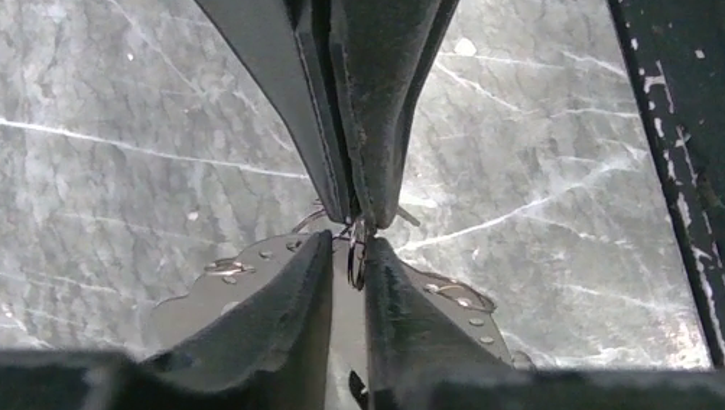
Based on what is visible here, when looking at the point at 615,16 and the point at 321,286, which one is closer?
the point at 321,286

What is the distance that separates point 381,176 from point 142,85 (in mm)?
252

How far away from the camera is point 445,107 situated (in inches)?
12.05

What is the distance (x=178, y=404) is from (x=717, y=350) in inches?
11.32

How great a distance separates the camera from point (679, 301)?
0.896 feet

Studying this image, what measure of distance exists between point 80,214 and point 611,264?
0.873 feet

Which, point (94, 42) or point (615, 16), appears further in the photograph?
point (94, 42)

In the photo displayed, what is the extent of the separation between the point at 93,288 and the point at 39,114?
0.341 ft

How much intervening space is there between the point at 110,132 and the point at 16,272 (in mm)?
87

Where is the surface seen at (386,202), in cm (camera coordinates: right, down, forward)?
(0.5, -0.1, 13.5)

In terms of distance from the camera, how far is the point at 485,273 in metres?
0.29

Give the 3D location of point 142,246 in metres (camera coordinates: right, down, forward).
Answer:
(-0.112, 0.021, 0.320)

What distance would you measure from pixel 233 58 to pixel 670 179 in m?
0.23

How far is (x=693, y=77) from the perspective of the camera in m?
0.29

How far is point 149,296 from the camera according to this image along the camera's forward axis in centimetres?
31.5

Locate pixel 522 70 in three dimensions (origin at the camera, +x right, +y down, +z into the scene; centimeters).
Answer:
(7.9, -6.7, 30.3)

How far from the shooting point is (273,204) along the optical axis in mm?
312

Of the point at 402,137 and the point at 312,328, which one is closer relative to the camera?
the point at 312,328

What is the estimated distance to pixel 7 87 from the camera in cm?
35.1

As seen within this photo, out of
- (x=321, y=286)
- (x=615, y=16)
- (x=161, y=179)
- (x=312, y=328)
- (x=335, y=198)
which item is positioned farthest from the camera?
(x=161, y=179)

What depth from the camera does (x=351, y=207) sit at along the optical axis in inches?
5.38

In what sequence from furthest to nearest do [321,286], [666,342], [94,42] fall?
1. [94,42]
2. [666,342]
3. [321,286]

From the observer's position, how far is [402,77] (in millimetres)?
100
